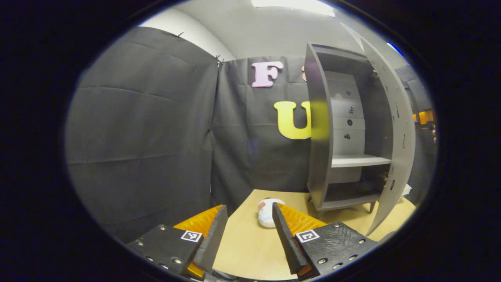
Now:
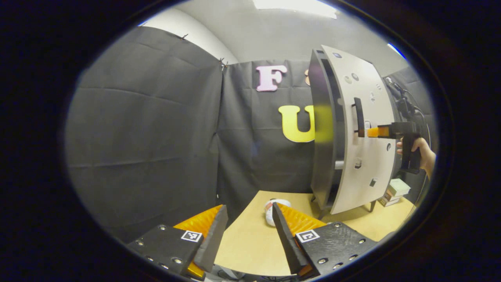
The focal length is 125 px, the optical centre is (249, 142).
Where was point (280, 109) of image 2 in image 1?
[275, 105]
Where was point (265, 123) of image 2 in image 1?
[260, 120]
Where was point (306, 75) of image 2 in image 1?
[302, 71]
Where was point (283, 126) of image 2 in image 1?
[278, 123]
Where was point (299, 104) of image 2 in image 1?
[295, 100]
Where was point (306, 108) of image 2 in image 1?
[302, 104]
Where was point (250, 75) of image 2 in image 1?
[246, 71]
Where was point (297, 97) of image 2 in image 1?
[293, 93]
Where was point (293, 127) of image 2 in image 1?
[289, 124]
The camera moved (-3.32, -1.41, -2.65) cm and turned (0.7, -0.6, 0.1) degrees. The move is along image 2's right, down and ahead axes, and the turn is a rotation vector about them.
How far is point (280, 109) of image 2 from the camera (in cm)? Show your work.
In image 1: (275, 105)
Lens distortion: too large to triangulate
Depth ≈ 97.0 cm
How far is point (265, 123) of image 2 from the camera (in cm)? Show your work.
In image 1: (260, 120)
Lens distortion: small
Corrected for the turn = (260, 120) rotated by (-0.7, 0.6, -0.1) degrees = (261, 122)
Disparity in x = 261 − 265 = -4 px, too small to triangulate
Depth ≈ 100.3 cm
